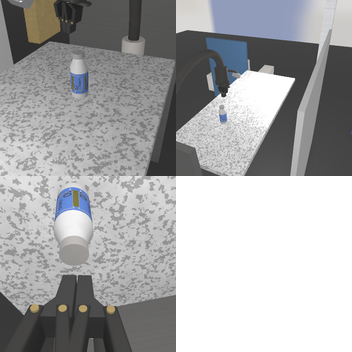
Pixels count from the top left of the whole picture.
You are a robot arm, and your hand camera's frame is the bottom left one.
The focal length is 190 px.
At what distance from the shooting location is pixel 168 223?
32.0cm

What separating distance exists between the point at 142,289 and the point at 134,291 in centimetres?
2.0

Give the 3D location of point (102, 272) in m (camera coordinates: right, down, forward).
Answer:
(0.029, 0.017, 0.398)

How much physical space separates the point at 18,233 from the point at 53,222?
0.062m

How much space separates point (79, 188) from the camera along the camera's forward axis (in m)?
0.256

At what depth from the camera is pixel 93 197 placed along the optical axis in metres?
0.280

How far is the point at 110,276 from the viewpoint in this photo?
409 millimetres

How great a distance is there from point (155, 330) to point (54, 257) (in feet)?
1.480

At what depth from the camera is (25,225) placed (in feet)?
1.011

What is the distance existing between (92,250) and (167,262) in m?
0.161

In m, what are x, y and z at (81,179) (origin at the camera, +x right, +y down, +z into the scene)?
(-0.008, -0.114, 0.261)

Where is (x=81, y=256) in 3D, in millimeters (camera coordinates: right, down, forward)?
(-6, -7, 196)

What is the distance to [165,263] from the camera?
0.392 m

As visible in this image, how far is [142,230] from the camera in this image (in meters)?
0.327

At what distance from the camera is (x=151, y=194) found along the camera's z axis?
28.1 cm

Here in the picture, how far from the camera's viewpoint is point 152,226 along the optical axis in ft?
1.060

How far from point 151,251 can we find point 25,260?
23.9cm
